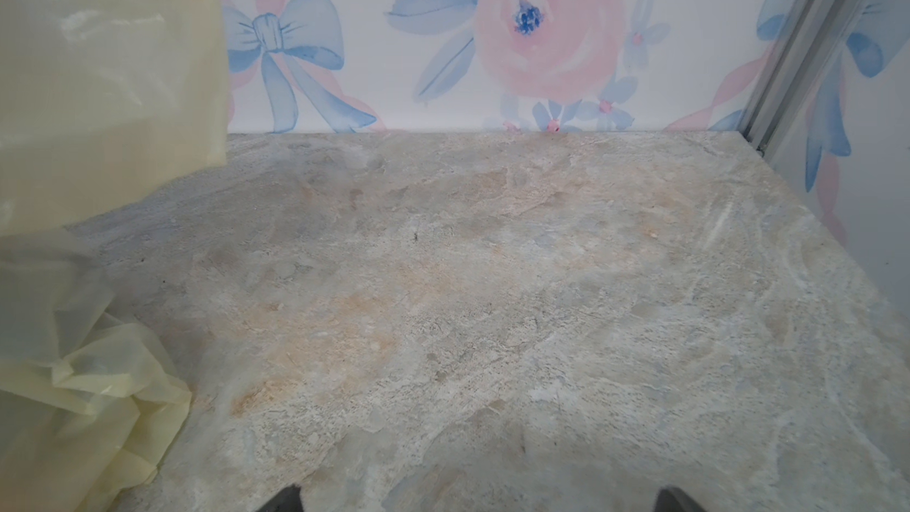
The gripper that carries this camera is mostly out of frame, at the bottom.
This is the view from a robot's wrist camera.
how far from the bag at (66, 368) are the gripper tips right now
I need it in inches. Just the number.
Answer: 7
